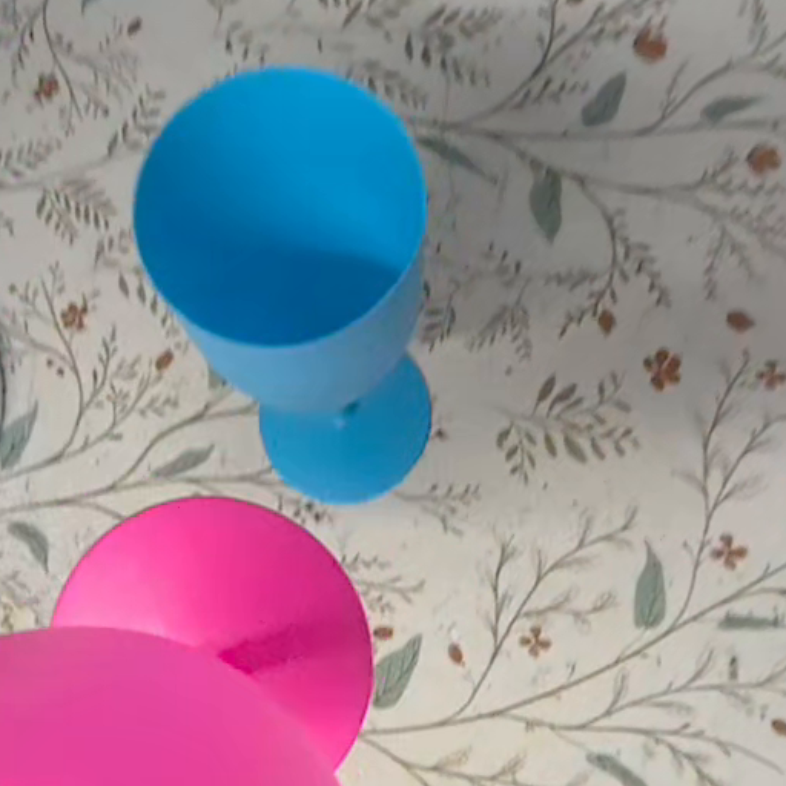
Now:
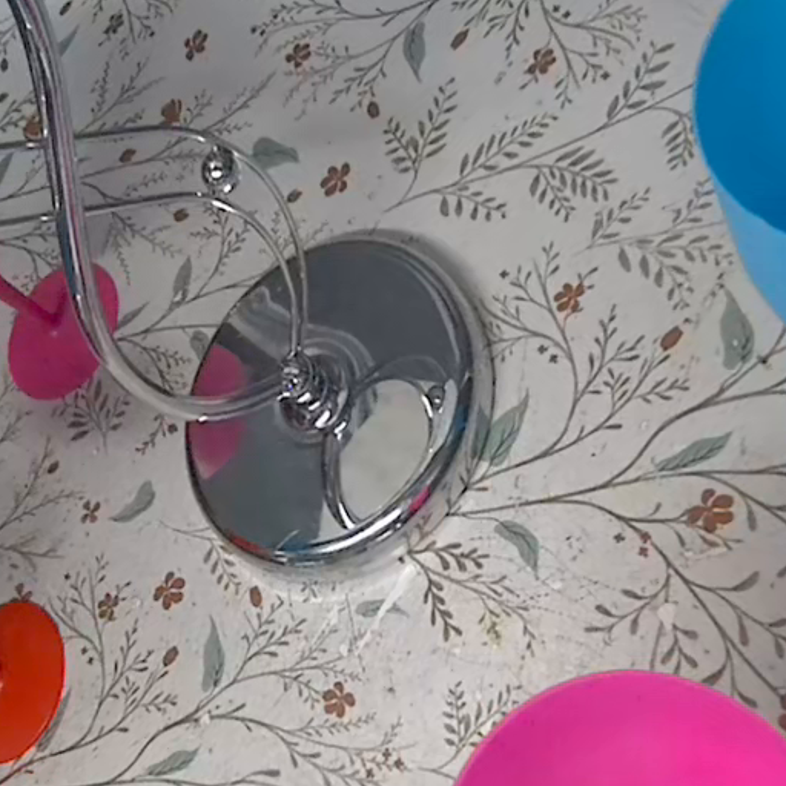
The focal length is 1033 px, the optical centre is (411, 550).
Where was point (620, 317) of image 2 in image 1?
[120, 337]
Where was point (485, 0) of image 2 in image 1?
out of view
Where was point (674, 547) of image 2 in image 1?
hidden
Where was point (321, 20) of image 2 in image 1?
out of view
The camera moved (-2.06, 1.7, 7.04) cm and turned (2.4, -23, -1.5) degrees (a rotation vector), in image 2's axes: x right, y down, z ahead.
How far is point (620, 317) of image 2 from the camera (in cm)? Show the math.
Same point in image 1: (120, 337)
Lens distortion: small, but non-square pixels can throw off triangulation
Depth by eye ≈ 41.3 cm
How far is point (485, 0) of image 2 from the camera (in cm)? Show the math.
Same point in image 1: out of view, so can't triangulate
Depth by eye ≈ 48.5 cm
